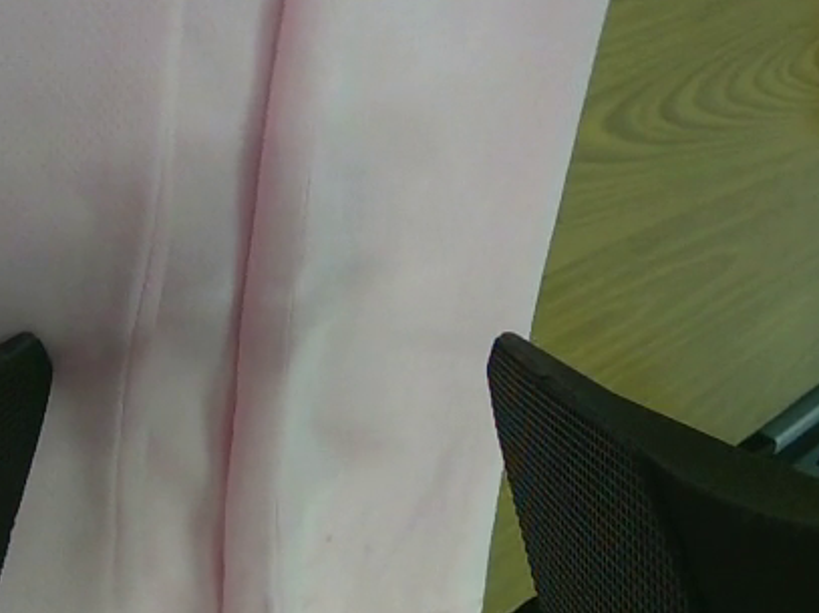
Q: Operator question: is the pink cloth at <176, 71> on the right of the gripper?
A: No
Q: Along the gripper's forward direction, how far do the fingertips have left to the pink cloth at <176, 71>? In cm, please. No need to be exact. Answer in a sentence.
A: The along-axis distance from the fingertips to the pink cloth at <176, 71> works out to 4 centimetres.
